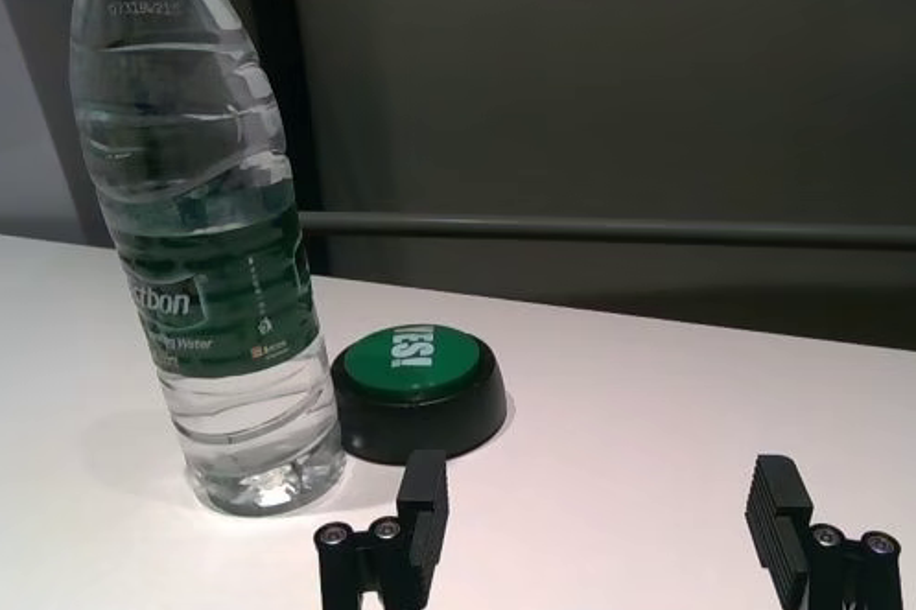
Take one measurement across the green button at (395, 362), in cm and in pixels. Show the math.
True size ≈ 6.3 cm
Edge pixels: (345, 362), (478, 362)
Size in the image = 478 - 345 = 133 px
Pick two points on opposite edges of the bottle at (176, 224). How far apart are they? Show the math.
True size ≈ 5.9 cm
Edge pixels: (114, 240), (291, 195)
Size in the image = √((291 - 114)² + (240 - 195)²) = 183 px
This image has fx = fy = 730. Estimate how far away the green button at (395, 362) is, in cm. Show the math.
Distance from the camera = focal length × true size / size in the image = 730 × 6.3 / 133 = 34.6 cm
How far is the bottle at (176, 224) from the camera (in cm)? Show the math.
Distance from the camera = focal length × true size / size in the image = 730 × 5.9 / 183 = 23.5 cm
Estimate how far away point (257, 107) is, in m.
0.238
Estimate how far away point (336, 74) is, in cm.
89.7
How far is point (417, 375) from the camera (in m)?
0.335
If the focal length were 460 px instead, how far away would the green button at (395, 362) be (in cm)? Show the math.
Distance from the camera = focal length × true size / size in the image = 460 × 6.3 / 133 = 21.8 cm
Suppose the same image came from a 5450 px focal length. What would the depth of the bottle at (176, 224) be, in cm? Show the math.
Distance from the camera = focal length × true size / size in the image = 5450 × 5.9 / 183 = 175.7 cm
